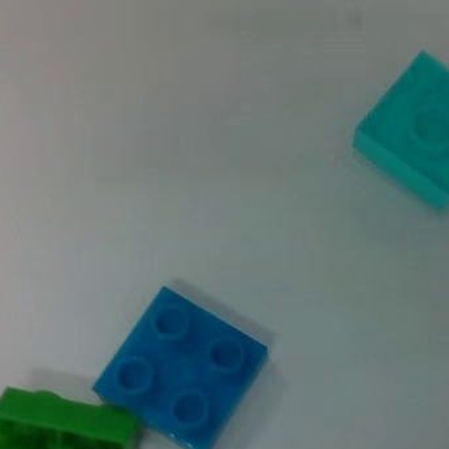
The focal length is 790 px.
### Please work out how wide the blue block near <184, 370> is. Report lengths in m. Digits only.
0.031

